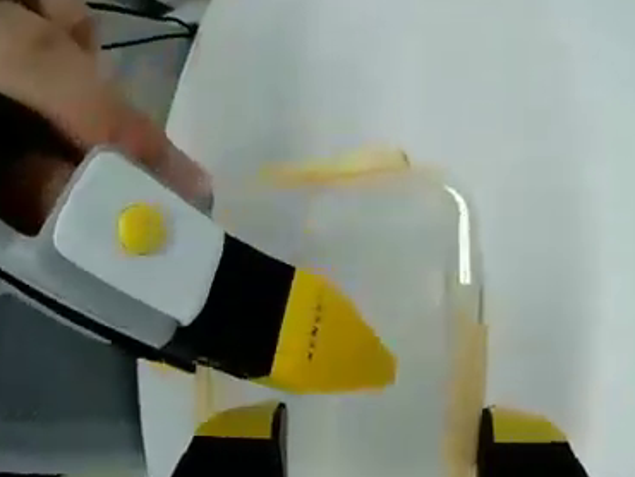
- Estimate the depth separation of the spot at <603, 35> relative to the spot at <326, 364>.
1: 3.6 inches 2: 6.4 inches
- 1: 3.6 inches
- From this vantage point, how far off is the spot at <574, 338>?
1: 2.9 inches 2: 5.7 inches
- 2: 5.7 inches
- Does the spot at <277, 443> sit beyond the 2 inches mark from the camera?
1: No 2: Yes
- 2: Yes
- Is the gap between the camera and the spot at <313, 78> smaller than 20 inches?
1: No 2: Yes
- 2: Yes
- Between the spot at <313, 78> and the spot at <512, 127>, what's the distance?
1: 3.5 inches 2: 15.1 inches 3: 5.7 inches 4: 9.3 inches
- 3: 5.7 inches
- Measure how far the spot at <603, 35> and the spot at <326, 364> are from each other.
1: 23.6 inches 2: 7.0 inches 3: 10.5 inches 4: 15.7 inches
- 3: 10.5 inches
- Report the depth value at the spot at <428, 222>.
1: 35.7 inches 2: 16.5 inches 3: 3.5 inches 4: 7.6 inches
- 4: 7.6 inches
